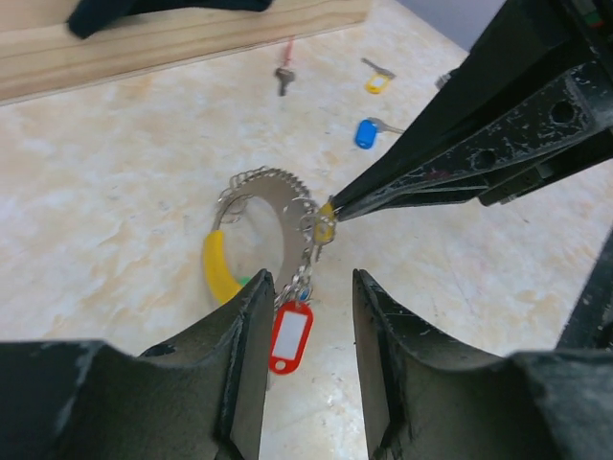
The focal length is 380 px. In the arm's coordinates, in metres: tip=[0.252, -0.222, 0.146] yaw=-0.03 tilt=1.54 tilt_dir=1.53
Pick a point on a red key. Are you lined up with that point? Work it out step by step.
Red key: at (284, 74)
Where the gripper would land, going straight down: (265, 377)
Offset right in the image ≈ -0.008 m, ignoring height (the point only appears right of the landing spot because of the viewpoint)
Offset up in the image ≈ 0.347 m
Image right, in the arm's axes = (cos(yaw), sin(yaw)) = (cos(-0.03), sin(-0.03)) = (1.000, -0.030)
Image up, in the arm's axes = (-sin(yaw), cos(yaw)) = (0.030, 1.000)
Move = offset right * image right + offset up * image up = -0.008 * (1.000, -0.030) + 0.347 * (0.030, 1.000) = (0.002, 0.347) m
Goal = tip + move = (0.252, -0.222) + (0.002, 0.347) = (0.254, 0.125) m
Distance to move = sqrt(0.002^2 + 0.347^2) = 0.347 m
Lined up (within 0.02 m)? 0.347 >= 0.02, so no
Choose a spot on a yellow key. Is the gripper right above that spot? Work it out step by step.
Yellow key: at (374, 80)
Where the gripper would land, going straight down: (265, 377)
Offset right in the image ≈ 0.112 m
Offset up in the image ≈ 0.394 m
Image right, in the arm's axes = (cos(yaw), sin(yaw)) = (cos(-0.03), sin(-0.03)) = (1.000, -0.030)
Image up, in the arm's axes = (-sin(yaw), cos(yaw)) = (0.030, 1.000)
Move = offset right * image right + offset up * image up = 0.112 * (1.000, -0.030) + 0.394 * (0.030, 1.000) = (0.124, 0.391) m
Goal = tip + move = (0.252, -0.222) + (0.124, 0.391) = (0.376, 0.169) m
Distance to move = sqrt(0.124^2 + 0.391^2) = 0.410 m
Lined up (within 0.02 m)? 0.410 >= 0.02, so no
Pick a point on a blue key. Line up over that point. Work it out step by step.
Blue key: at (365, 132)
Where the gripper would land, going straight down: (265, 377)
Offset right in the image ≈ 0.089 m
Offset up in the image ≈ 0.272 m
Image right, in the arm's axes = (cos(yaw), sin(yaw)) = (cos(-0.03), sin(-0.03)) = (1.000, -0.030)
Image up, in the arm's axes = (-sin(yaw), cos(yaw)) = (0.030, 1.000)
Move = offset right * image right + offset up * image up = 0.089 * (1.000, -0.030) + 0.272 * (0.030, 1.000) = (0.097, 0.269) m
Goal = tip + move = (0.252, -0.222) + (0.097, 0.269) = (0.349, 0.047) m
Distance to move = sqrt(0.097^2 + 0.269^2) = 0.286 m
Lined up to begin with (within 0.02 m)? 0.286 >= 0.02, so no
